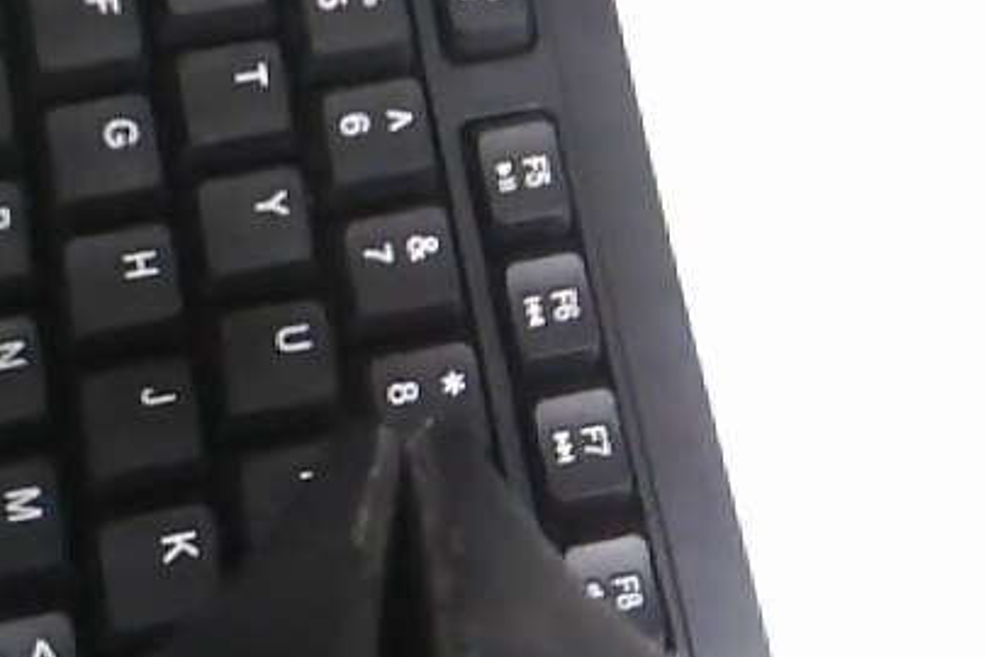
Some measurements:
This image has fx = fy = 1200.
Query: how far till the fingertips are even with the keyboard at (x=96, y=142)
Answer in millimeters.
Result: About 58 mm.
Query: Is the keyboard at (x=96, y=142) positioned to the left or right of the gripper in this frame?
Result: Left, judging by the image.
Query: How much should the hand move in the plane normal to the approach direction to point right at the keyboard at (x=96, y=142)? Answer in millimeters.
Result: Shift 40 mm to the left and 29 mm up.
